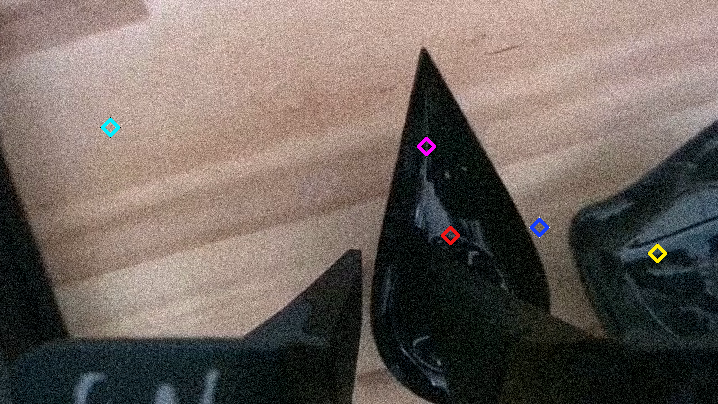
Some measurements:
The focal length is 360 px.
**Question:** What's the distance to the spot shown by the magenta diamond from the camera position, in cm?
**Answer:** About 8.6 centimetres.

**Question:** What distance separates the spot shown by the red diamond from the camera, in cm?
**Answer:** The depth is 9.1 centimetres.

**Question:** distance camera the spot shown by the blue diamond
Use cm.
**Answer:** Close to 11.2 centimetres.

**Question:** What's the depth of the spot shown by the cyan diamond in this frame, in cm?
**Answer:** The camera is 11.1 centimetres from the spot shown by the cyan diamond.

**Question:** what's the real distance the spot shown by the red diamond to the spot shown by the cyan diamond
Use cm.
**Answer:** It comes to 10.6 centimetres.

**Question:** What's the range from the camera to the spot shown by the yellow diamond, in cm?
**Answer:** The camera is 8.6 centimetres from the spot shown by the yellow diamond.

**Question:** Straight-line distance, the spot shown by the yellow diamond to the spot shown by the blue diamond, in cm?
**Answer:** Roughly 3.1 centimetres.

